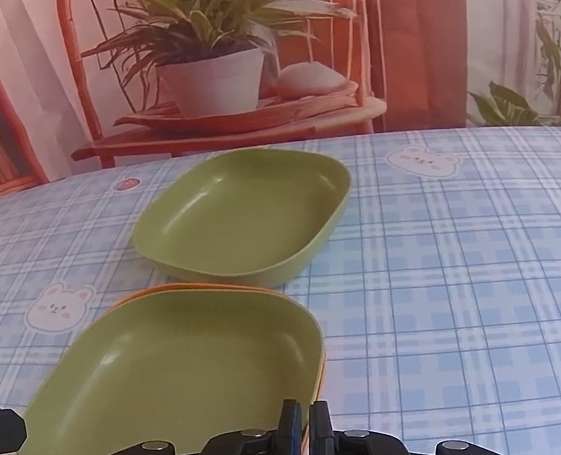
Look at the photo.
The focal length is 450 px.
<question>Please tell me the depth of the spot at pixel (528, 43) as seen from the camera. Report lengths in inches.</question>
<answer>About 19.6 inches</answer>
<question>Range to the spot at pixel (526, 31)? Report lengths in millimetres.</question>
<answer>About 486 millimetres</answer>
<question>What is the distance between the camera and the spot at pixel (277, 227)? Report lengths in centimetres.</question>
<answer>About 33.6 centimetres</answer>
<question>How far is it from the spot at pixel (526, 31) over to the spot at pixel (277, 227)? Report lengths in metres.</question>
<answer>About 0.436 metres</answer>
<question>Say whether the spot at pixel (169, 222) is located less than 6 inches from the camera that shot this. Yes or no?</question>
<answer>No</answer>
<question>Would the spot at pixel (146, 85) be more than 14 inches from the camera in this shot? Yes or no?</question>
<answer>Yes</answer>
